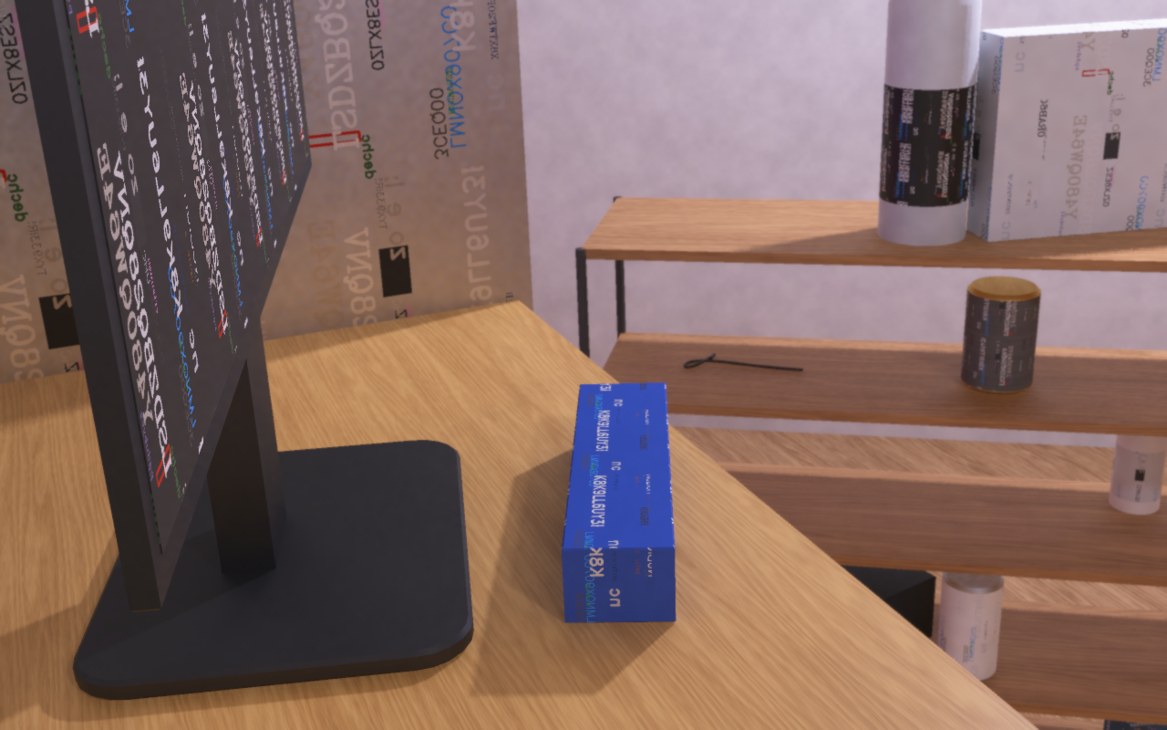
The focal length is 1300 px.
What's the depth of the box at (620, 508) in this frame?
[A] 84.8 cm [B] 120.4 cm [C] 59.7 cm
[C] 59.7 cm

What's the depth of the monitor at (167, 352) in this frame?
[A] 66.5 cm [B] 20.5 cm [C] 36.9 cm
[C] 36.9 cm

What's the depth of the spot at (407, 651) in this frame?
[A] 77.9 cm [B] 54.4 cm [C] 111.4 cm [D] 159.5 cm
[B] 54.4 cm

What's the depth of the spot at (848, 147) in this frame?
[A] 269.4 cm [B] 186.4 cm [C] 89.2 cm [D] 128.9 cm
[A] 269.4 cm

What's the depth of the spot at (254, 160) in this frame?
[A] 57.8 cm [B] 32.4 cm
[A] 57.8 cm

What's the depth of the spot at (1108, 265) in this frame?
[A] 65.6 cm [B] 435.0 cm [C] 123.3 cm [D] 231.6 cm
[C] 123.3 cm

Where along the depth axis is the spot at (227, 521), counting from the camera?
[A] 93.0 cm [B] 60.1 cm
[B] 60.1 cm

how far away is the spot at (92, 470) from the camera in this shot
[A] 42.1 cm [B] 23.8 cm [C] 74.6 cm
[C] 74.6 cm

